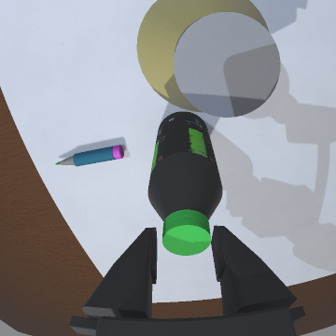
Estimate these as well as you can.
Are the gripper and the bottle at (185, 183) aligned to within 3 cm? yes
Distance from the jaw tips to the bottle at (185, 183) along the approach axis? 3.0 cm
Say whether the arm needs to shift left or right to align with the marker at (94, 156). left
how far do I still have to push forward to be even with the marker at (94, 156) 13.5 cm
